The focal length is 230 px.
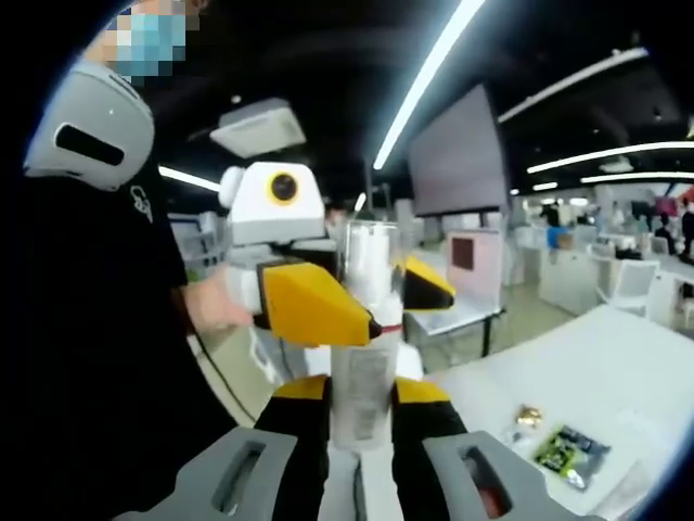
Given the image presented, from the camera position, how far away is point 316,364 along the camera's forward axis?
658 mm

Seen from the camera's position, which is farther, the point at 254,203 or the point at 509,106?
the point at 509,106

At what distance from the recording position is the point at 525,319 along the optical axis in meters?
2.12

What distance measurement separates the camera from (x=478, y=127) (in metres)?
0.47

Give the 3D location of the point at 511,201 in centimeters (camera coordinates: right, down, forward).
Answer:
(35.3, -16.5, 44.0)

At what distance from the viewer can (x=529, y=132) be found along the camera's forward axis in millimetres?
2581

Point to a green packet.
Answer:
[569, 449]

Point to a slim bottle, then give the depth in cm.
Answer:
(363, 401), 9.2 cm

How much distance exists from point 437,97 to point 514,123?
1456 mm

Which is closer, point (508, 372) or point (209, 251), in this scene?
point (508, 372)

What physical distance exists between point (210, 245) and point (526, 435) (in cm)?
595.6

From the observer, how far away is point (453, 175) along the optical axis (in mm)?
640

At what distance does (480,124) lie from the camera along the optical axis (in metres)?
0.46

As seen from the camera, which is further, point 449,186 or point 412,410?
point 449,186

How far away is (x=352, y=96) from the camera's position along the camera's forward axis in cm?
211.7

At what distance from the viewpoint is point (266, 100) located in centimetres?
181.8

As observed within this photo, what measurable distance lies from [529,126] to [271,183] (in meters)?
4.24

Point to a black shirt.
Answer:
(98, 326)

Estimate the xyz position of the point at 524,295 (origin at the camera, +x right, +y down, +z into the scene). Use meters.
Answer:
(2.403, 0.357, 2.765)

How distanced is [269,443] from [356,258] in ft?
0.23

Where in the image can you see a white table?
(607, 369)
